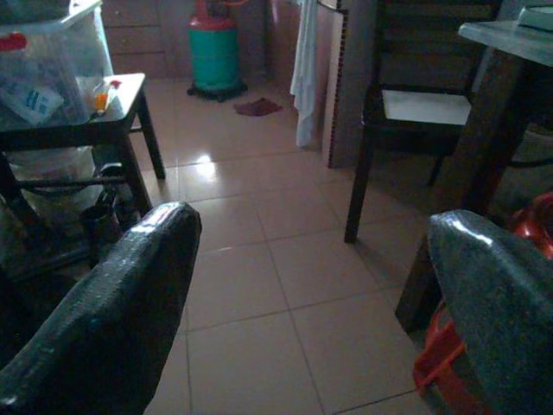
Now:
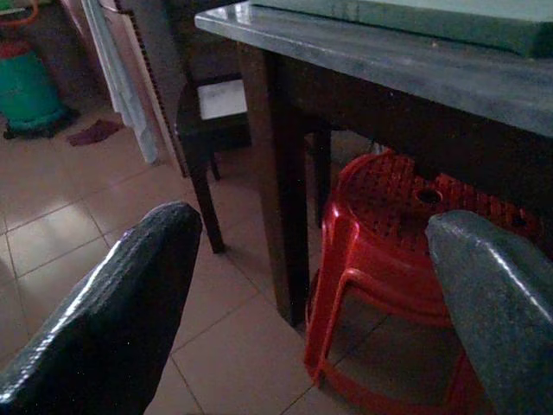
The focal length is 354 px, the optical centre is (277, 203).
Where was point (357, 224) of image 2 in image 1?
[550, 246]
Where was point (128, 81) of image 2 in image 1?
[313, 70]
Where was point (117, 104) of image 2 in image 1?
[294, 87]
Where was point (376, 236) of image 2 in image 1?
out of view
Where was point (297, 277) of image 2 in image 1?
[436, 285]
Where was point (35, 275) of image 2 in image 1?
[193, 206]
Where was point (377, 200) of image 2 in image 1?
out of view
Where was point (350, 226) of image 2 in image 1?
[543, 248]
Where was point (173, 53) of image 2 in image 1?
[365, 55]
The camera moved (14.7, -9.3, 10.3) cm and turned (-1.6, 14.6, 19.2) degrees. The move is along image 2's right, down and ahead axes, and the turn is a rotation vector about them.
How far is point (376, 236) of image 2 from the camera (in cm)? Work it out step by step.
Match in image 1: out of view, so can't triangulate
Depth ≈ 47.4 cm
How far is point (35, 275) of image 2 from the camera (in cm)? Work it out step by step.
Match in image 1: (193, 206)
Lens distortion: small
Without the rotation = (193, 206) rotated by (1.6, -14.6, -19.2) degrees = (96, 242)
Shift in x = 96 - 35 = 61 px
Pixels from centre = 96 - 277 = -181 px
Depth = (focal length * move right - pixels from centre * move ahead) / shift = (354 * 14.7 - (-181) * 10.3) / 61 = (5203.8 - (-1864.3)) / 61 = 7068.1 / 61 = 115.9 cm
